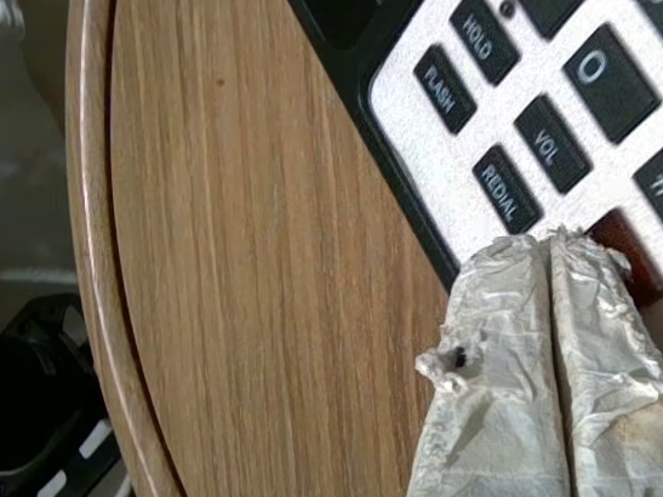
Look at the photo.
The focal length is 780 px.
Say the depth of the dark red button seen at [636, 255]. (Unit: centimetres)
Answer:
Approx. 11.1 cm
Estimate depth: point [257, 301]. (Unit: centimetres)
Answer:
Approx. 24.5 cm
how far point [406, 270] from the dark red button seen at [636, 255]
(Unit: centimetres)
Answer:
Approx. 9.0 cm
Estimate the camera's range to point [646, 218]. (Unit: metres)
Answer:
Approx. 0.109 m
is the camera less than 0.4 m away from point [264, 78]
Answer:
Yes
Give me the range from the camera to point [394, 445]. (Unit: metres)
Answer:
Approx. 0.205 m
